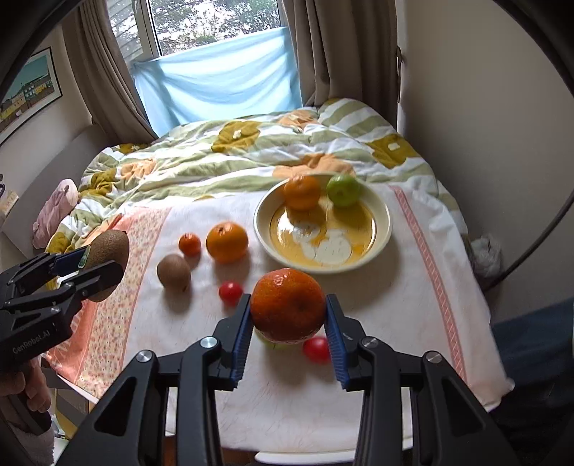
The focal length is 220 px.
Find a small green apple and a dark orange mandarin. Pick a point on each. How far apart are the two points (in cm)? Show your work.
Small green apple: pixel (343, 190), depth: about 31.6 cm
Dark orange mandarin: pixel (287, 300), depth: about 9.7 cm
Offset across the image: about 13.7 cm
Depth offset = 31.6 - 9.7 = 21.9 cm
Straight-line distance = sqrt(offset across the image^2 + depth offset^2) = sqrt(13.7^2 + 21.9^2) = 25.8 cm
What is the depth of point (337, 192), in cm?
32.0
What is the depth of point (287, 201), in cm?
33.7
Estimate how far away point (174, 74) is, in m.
1.019
